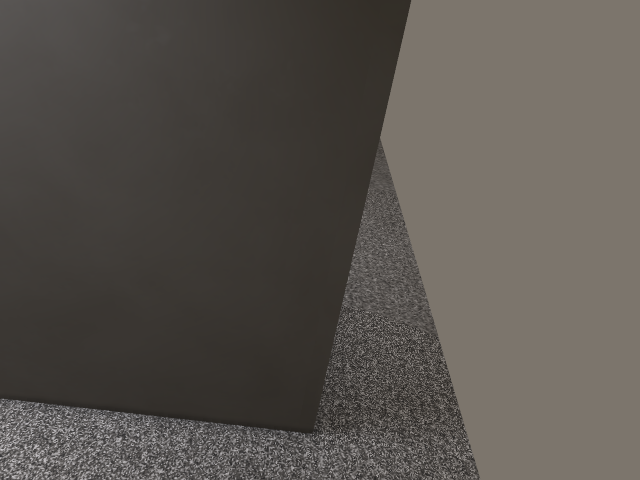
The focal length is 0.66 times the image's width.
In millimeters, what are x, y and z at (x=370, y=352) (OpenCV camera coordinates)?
(244, 544, 2076)

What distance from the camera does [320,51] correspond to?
0.94m

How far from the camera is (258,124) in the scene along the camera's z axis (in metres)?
1.03

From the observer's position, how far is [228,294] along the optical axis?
4.302ft

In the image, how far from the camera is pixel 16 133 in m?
1.06

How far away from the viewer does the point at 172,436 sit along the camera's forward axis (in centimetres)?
157.3

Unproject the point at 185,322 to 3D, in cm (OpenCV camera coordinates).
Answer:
(-43.1, 26.4, 137.6)

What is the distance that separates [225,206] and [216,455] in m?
0.95

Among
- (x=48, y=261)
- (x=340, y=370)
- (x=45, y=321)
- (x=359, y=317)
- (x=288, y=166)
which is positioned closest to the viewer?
(x=288, y=166)

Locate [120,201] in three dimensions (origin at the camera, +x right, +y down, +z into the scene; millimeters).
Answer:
(-535, -103, 1152)

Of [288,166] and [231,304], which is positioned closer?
[288,166]

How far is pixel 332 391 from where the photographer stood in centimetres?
184.8

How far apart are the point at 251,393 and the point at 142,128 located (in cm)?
98.4

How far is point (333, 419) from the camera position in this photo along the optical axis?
1733 mm

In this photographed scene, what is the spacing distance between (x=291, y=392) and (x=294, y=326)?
0.32m

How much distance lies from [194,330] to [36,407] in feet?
2.45

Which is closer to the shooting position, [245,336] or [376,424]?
[245,336]

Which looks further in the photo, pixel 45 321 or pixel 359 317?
pixel 359 317

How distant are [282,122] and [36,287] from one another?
3.059ft

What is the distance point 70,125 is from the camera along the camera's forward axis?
1046mm

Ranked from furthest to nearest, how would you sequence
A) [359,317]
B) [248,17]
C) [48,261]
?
[359,317]
[48,261]
[248,17]

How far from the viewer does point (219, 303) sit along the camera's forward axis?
133.1 centimetres

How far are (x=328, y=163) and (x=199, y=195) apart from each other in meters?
0.35
